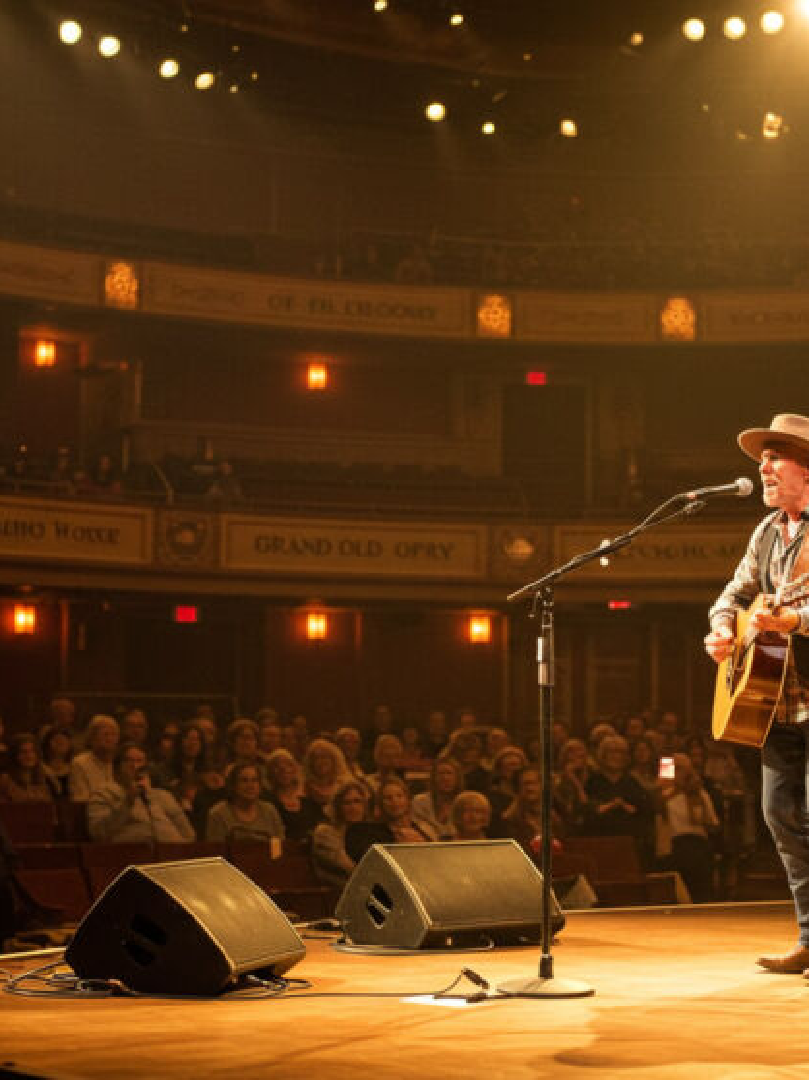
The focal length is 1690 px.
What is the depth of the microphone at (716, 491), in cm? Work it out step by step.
Edges: (681, 500), (754, 482)
Real size across the line of sight ~ 18.5 cm
Size in the image = sqrt((754 - 681)**2 + (500 - 482)**2) = 75 px
Depth = focal length * real size / size in the image = 1690 * 18.5 / 75 = 416.9 cm
